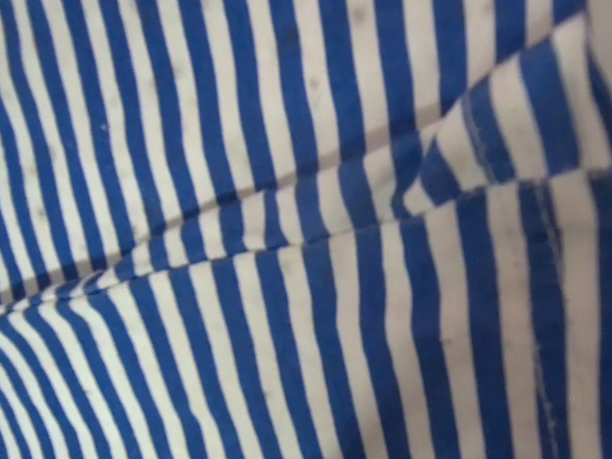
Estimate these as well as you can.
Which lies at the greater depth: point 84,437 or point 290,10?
Point 84,437.

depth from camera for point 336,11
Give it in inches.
3.4 in.

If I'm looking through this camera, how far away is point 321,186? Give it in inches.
3.5 in.

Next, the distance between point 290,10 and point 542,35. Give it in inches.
1.7 in.

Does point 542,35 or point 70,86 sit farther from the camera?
Point 70,86.

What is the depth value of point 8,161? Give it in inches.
5.0 in.

